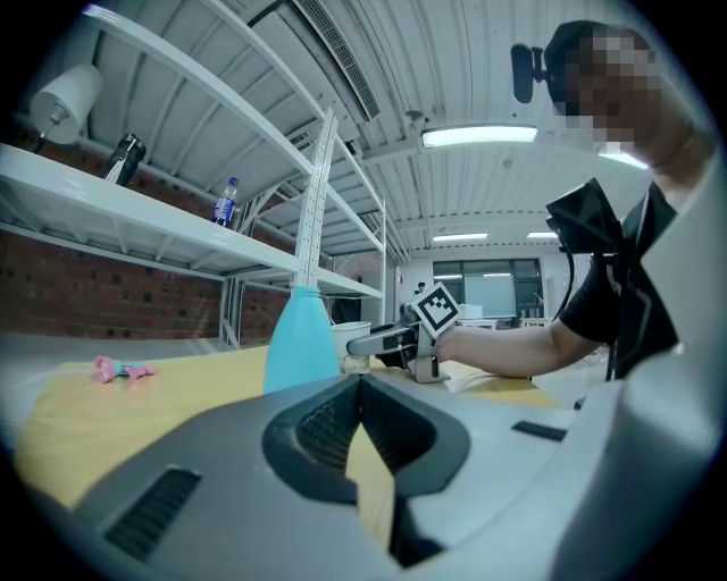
Question: Now find how far the container @ [301, 342] is from the cup @ [354, 363].
Answer: 147 millimeters

Question: Please tell me the depth of the cup @ [354, 363] as seen from the camera.
Answer: 264 millimeters

Question: Let me know the depth of pixel [470, 266].
Answer: 4547 millimeters

Question: Please compare the container @ [301, 342] and pixel [266, 288] and say which is nearer to the camera.
Answer: The container @ [301, 342]

Question: Tell me whether pixel [426, 207] is closer to the camera than pixel [310, 203]. Reply YES or NO.
Answer: NO

Question: Of pixel [273, 153] and pixel [382, 247], which sits deeper in the scene?
Answer: Pixel [382, 247]

Question: 2000 millimeters: is pixel [260, 320] farther than that from the camera? Reply YES or NO.
Answer: NO

